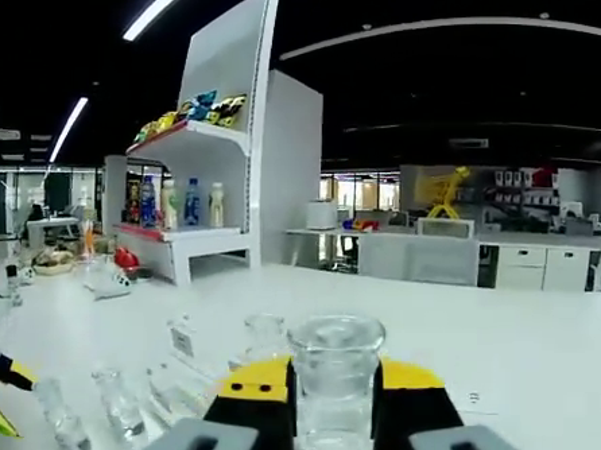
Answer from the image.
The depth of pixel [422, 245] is 96 cm.
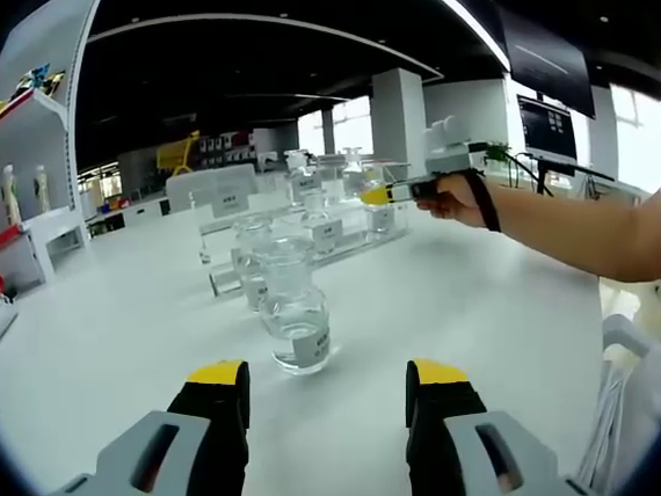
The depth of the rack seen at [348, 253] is 36 cm.
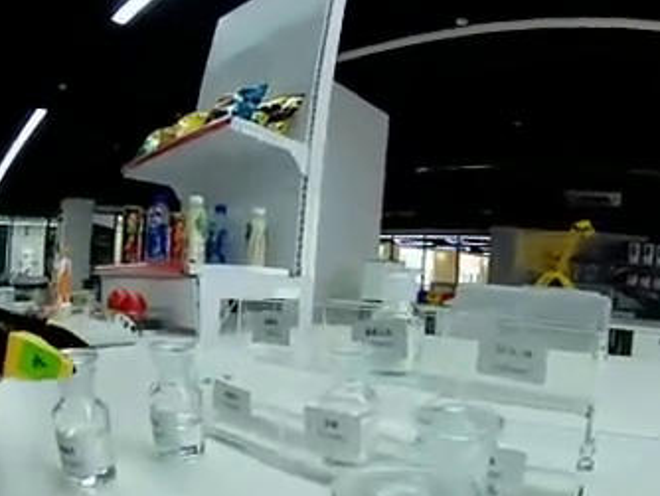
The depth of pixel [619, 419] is 37 cm.
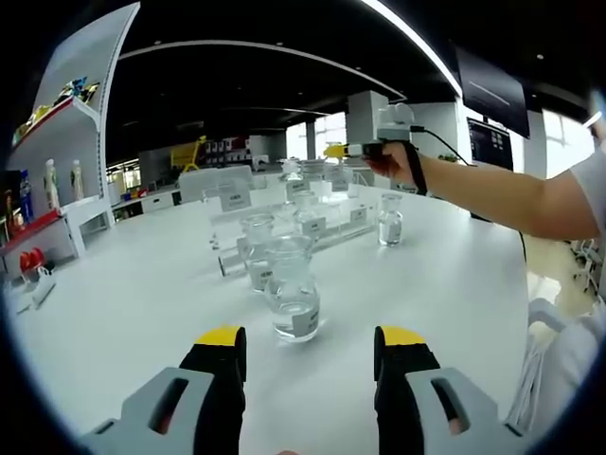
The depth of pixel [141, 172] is 354 cm.
